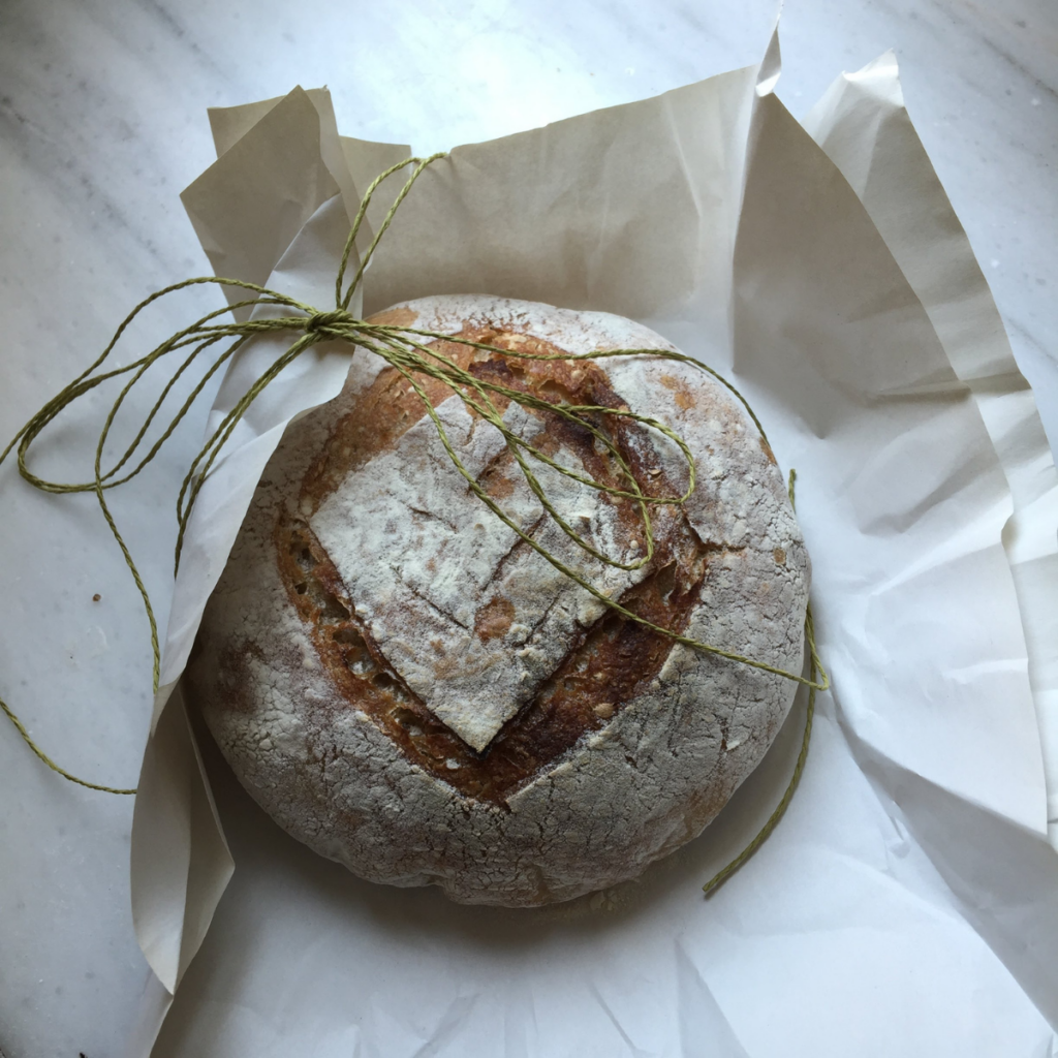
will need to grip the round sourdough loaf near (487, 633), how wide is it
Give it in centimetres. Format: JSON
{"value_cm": 21.5}

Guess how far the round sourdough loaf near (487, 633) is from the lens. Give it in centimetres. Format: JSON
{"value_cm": 42.0}

